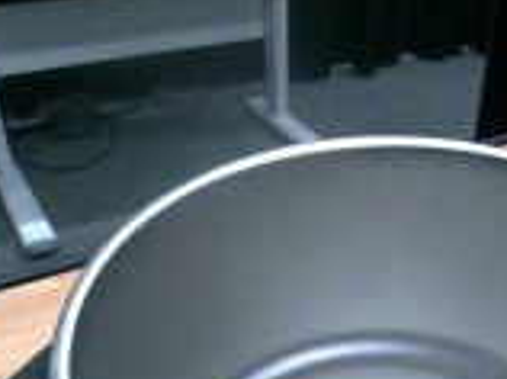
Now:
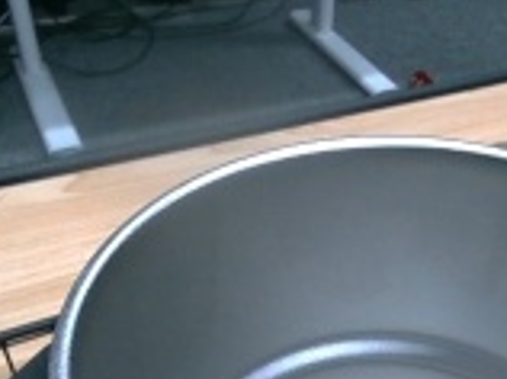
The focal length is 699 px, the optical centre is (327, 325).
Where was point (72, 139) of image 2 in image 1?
[46, 232]
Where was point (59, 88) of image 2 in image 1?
[31, 185]
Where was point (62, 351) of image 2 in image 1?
on the gripper
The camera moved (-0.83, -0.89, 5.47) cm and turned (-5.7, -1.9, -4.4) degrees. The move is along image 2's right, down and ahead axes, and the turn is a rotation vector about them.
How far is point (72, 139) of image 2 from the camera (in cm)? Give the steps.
Match in image 1: (46, 232)
Lens distortion: small
Without the rotation = (46, 232) rotated by (5.7, 1.9, 4.4) degrees = (78, 141)
Parallax in x = 78 - 72 = 6 px, too small to triangulate
Estimated depth ≈ 140.3 cm
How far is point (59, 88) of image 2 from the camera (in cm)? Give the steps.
Match in image 1: (31, 185)
Lens distortion: small
Without the rotation = (31, 185) rotated by (5.7, 1.9, 4.4) degrees = (65, 91)
Parallax in x = 65 - 59 = 6 px, too small to triangulate
Estimated depth ≈ 158.8 cm
